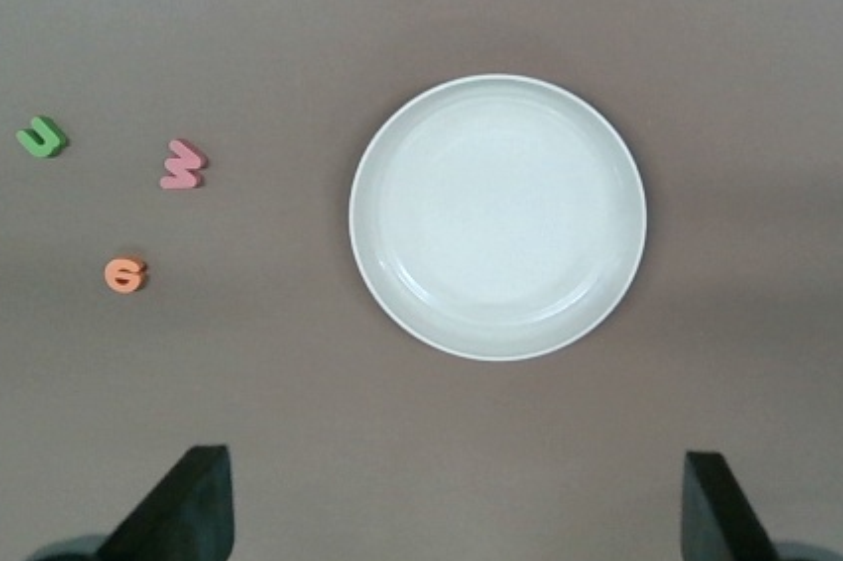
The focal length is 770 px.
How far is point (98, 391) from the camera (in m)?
0.572
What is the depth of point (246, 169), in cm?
53.1
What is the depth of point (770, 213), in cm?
53.2
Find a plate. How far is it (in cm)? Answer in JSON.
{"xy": [498, 201], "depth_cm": 53.0}
